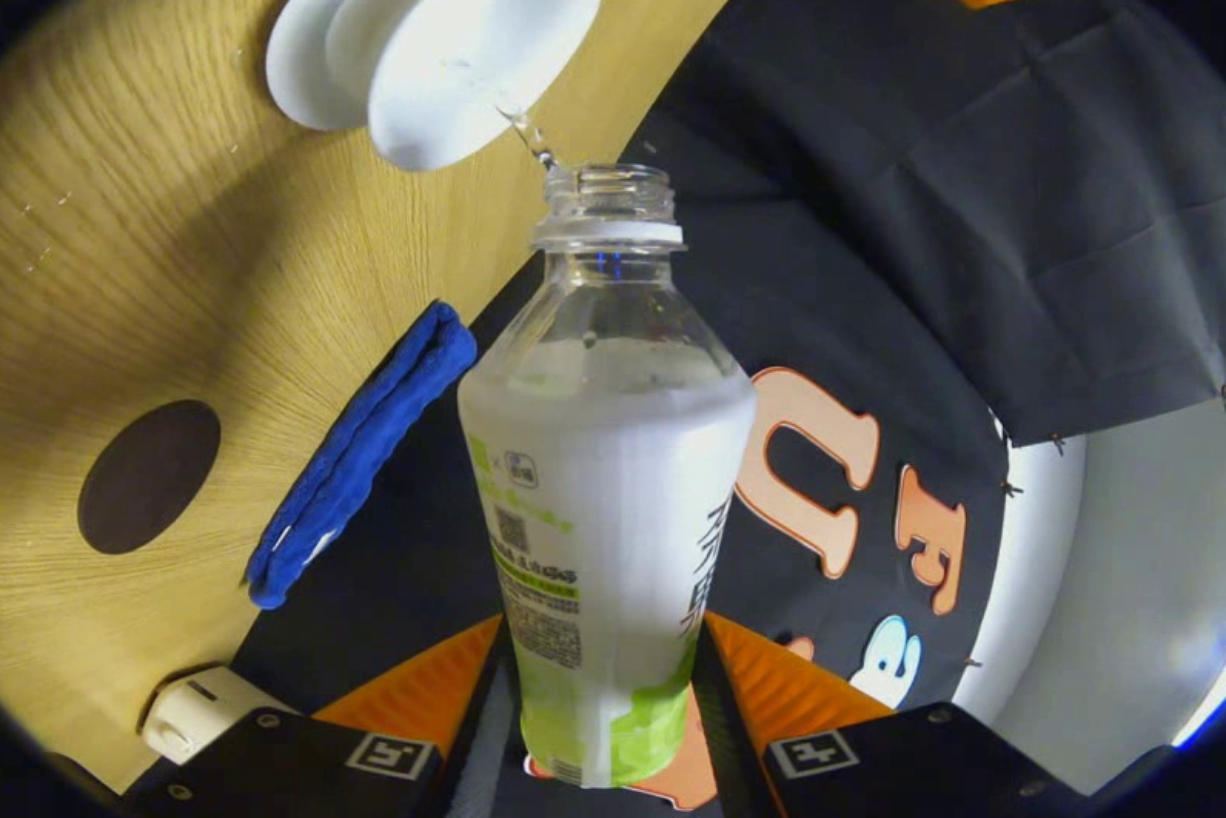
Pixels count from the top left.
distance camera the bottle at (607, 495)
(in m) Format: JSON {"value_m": 0.082}
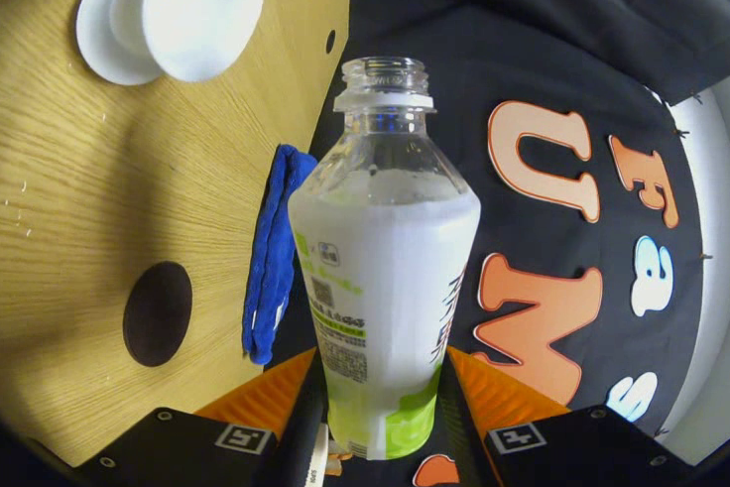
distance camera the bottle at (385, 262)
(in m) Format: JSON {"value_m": 0.082}
